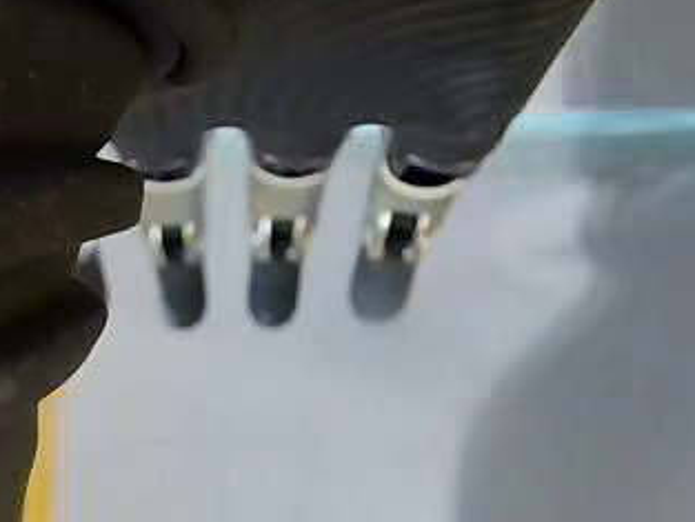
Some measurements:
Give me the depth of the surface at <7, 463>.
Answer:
Approx. 2.4 in.
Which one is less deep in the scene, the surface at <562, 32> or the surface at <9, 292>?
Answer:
The surface at <9, 292>.
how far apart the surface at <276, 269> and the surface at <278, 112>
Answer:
Approx. 3.7 in.
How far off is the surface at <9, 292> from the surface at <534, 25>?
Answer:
Approx. 2.6 in.
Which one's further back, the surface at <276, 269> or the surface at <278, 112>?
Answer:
The surface at <276, 269>.
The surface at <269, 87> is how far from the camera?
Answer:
Approx. 3.7 in.
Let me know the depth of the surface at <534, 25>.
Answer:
Approx. 3.6 in.
